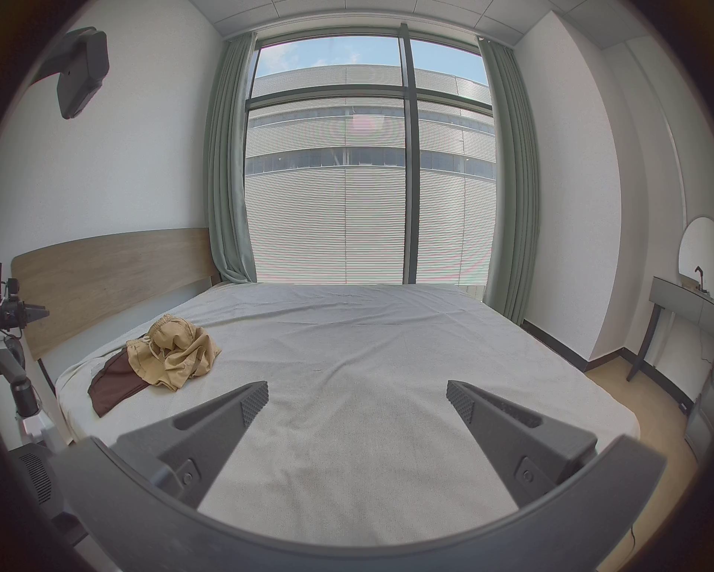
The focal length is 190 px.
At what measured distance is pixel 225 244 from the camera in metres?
1.32

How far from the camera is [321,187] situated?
4.605ft

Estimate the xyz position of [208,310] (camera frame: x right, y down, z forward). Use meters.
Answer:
(-0.818, 0.131, 0.898)

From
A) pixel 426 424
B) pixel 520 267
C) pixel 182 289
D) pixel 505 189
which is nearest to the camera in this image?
pixel 426 424

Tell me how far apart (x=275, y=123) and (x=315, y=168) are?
0.58 metres

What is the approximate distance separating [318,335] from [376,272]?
97.9 centimetres

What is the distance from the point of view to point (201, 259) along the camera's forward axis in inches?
48.33

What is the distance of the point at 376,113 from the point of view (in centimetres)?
126.0

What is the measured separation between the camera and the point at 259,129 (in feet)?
4.10

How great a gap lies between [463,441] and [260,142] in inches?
81.76

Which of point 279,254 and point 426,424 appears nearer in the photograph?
point 426,424

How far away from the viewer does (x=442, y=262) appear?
1482 mm

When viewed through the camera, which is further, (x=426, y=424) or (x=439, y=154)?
(x=439, y=154)

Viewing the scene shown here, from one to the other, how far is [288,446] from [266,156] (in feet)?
5.99

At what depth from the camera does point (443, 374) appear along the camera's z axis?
0.49 meters

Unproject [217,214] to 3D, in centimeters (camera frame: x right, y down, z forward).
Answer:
(-107.9, -55.6, 123.8)

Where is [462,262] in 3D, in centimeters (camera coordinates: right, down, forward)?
(87.5, -20.2, 147.5)

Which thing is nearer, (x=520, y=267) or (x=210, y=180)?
(x=210, y=180)

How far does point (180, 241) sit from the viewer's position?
3.346 ft

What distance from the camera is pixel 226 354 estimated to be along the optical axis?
568 mm

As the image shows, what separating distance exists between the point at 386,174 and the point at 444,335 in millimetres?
1293

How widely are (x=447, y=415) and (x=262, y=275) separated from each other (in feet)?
5.33

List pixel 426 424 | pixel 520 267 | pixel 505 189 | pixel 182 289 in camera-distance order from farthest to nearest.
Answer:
pixel 520 267 > pixel 505 189 > pixel 182 289 > pixel 426 424
